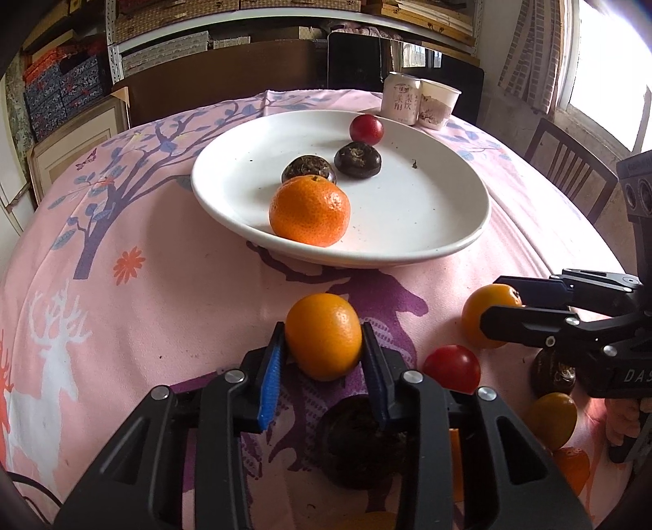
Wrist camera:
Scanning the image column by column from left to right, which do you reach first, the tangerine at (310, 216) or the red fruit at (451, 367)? the tangerine
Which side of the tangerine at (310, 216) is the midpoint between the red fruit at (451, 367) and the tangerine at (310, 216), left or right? right
